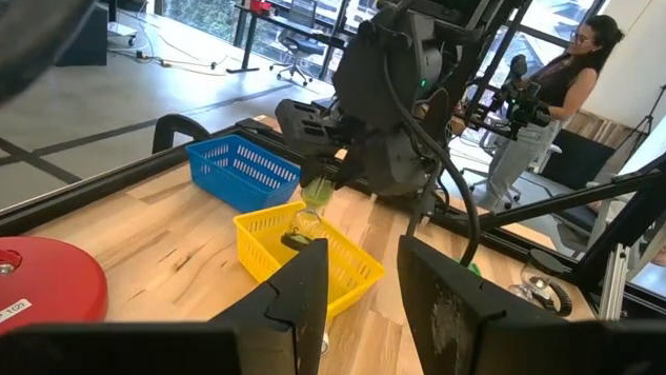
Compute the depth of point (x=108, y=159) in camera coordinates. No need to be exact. Approximately 2006 millimeters.
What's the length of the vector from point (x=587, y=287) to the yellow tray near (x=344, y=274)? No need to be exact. Approximately 498 millimeters.
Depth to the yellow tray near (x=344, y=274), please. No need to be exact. Approximately 416 millimeters.
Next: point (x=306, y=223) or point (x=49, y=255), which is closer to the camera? Point (x=49, y=255).
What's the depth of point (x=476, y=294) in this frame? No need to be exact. Approximately 67 millimeters.
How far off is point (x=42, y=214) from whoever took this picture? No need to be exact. Approximately 361 millimeters.
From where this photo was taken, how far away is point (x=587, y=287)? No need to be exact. Approximately 611 millimeters.
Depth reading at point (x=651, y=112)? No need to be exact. Approximately 3252 millimeters.
